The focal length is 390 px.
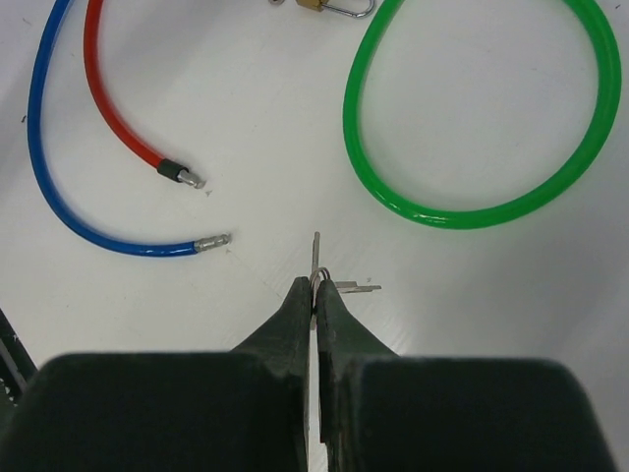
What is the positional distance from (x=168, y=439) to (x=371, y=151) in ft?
0.950

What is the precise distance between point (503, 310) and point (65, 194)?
46.1cm

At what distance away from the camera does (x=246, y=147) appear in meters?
0.349

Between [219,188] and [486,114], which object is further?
[219,188]

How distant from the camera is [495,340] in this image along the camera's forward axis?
0.247 metres

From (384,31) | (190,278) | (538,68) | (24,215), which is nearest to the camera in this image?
(538,68)

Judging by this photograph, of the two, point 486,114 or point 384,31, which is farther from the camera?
point 384,31

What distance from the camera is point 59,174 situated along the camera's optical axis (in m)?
0.446

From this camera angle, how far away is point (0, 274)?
0.458m

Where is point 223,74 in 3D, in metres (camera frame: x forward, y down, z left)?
(0.375, -0.163, 0.092)

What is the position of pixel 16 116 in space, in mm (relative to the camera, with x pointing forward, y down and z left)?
(502, -163, 398)

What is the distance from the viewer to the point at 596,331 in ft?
0.748

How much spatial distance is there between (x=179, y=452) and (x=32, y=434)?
12 mm

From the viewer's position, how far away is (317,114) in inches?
12.85

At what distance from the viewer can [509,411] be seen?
0.031 m

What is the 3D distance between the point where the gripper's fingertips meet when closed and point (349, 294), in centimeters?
14.4

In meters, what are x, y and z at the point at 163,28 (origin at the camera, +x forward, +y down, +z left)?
(0.421, -0.235, 0.171)

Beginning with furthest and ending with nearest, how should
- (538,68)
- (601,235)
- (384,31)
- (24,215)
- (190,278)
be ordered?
1. (24,215)
2. (190,278)
3. (384,31)
4. (538,68)
5. (601,235)

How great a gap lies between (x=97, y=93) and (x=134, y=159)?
0.339 feet

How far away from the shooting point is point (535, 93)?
26.3cm

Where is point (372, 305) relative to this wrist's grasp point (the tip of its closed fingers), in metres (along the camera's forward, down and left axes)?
(0.132, 0.029, -0.041)

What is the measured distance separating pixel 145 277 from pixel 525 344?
324 mm

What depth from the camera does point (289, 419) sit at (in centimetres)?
5.6

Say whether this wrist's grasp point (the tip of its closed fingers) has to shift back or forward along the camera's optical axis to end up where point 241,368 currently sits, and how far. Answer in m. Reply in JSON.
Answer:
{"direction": "back", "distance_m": 0.115}

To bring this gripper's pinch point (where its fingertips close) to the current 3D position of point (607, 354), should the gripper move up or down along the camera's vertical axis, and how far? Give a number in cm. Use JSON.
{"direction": "down", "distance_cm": 4.9}

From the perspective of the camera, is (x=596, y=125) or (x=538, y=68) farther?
(x=538, y=68)
